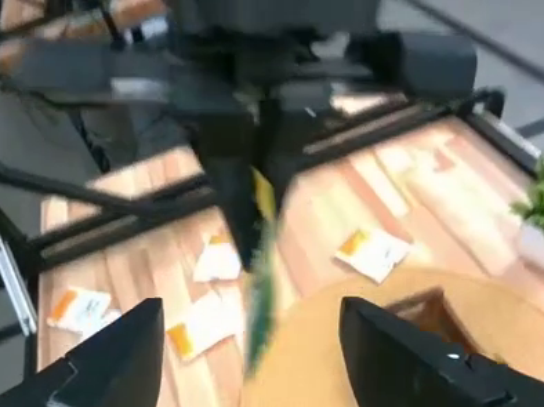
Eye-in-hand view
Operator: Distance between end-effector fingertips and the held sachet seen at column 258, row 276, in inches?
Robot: 3.2
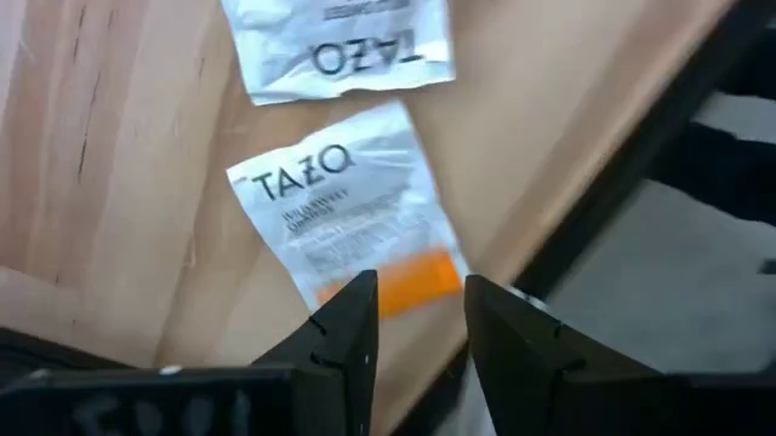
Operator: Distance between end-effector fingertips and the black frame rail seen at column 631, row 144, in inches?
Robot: 3.8
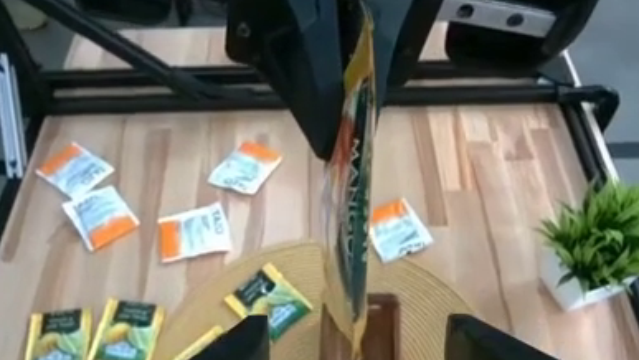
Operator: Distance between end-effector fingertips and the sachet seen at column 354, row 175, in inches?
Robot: 1.5
